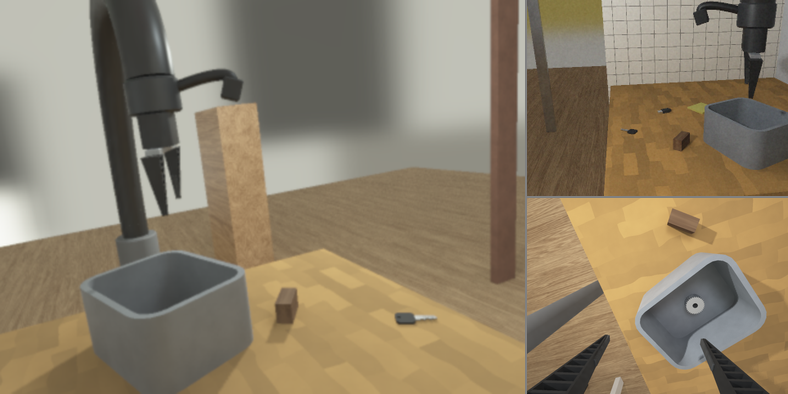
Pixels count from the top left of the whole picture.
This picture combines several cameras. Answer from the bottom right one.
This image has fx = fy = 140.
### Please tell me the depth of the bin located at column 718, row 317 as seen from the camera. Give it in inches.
11.1 in.

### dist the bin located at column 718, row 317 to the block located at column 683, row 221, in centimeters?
18.9 cm.

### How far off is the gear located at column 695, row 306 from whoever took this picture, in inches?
10.6 in.

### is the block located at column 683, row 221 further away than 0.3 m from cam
No.

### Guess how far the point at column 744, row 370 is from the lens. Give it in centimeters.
33.8 cm.

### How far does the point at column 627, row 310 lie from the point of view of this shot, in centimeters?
29.3 cm.

